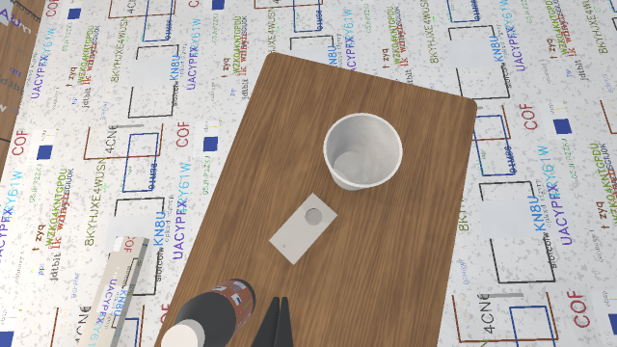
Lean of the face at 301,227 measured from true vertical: 89 degrees
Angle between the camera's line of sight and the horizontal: 76 degrees
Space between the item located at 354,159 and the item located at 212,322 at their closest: 6.6 in
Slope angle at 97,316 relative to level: 11 degrees
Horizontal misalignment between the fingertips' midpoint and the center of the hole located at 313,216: 2.2 in
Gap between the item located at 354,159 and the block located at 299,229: 1.2 in
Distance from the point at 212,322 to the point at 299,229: 5.5 in
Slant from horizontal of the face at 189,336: 1 degree
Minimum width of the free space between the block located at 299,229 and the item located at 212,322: 2.4 in
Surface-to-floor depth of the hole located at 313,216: 0.4 in
